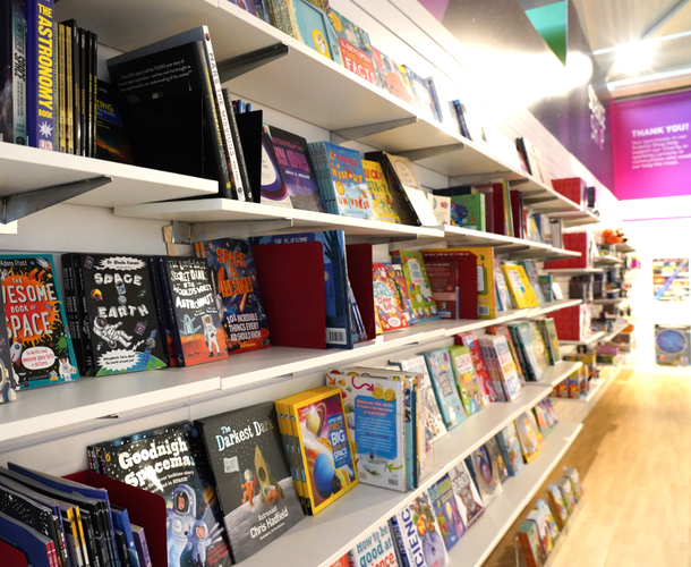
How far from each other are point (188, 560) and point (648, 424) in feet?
18.7

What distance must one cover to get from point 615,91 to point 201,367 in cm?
871

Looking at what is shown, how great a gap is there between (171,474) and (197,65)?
0.86m

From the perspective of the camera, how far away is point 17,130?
2.40ft

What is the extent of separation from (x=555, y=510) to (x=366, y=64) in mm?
2816

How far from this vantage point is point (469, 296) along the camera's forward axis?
2.33 metres

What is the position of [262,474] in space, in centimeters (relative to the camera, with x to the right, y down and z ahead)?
(-21, 49, 136)

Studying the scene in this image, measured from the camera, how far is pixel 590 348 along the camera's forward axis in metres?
6.37

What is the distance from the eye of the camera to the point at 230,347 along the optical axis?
4.32 feet

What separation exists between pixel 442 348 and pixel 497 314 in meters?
0.31

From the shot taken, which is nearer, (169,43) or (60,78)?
(60,78)

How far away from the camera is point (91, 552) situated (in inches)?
31.8

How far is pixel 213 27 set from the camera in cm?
107

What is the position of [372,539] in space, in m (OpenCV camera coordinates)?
(0.09, 0.84, 1.72)

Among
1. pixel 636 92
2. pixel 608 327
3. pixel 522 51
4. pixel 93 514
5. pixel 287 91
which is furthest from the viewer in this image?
pixel 636 92

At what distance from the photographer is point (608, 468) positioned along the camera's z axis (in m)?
4.29

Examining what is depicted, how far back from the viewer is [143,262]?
117cm

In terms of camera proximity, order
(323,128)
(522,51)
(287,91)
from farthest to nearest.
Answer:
(522,51) > (323,128) > (287,91)

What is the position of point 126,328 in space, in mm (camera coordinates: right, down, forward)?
(-448, 91, 1075)

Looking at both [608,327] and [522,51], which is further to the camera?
[608,327]

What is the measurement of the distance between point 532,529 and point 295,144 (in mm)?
2244

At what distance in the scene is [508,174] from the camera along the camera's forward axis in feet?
9.11

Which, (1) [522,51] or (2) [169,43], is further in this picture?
(1) [522,51]
